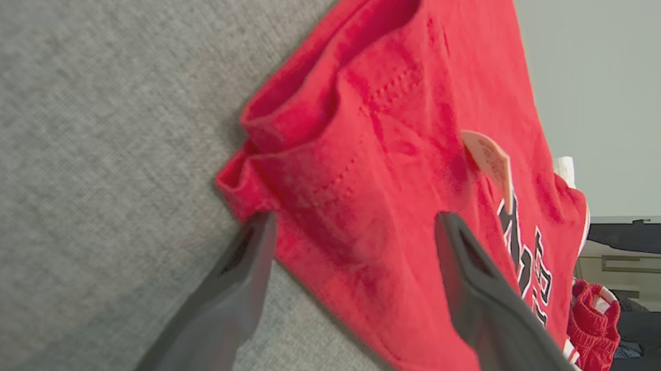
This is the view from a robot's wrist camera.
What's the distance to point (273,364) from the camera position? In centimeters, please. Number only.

10.9

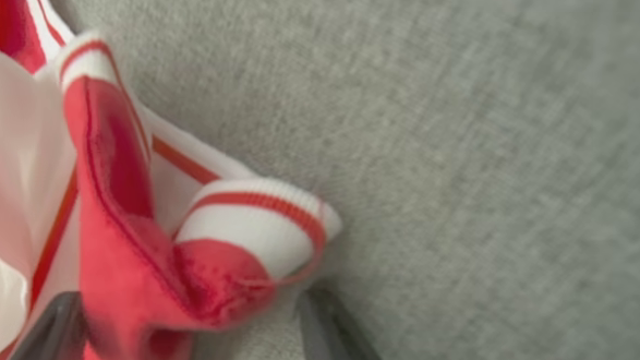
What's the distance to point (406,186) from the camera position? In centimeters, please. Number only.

8.2

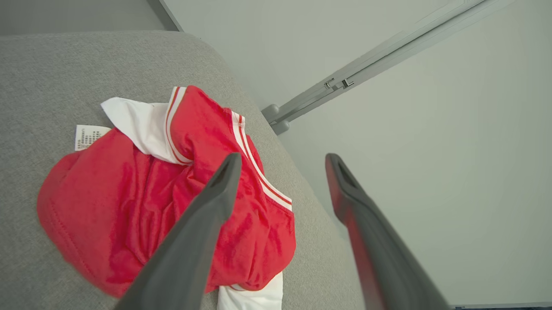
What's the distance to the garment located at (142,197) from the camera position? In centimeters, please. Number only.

17.4

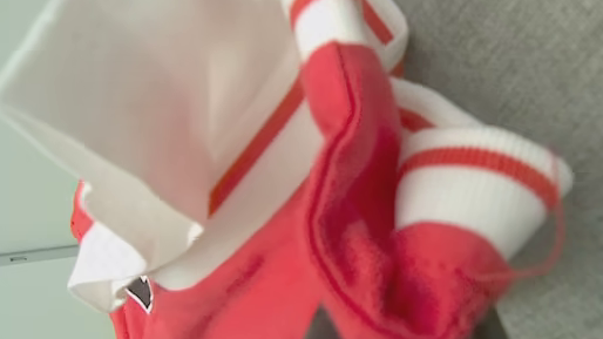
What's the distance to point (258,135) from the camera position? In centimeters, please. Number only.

10.8

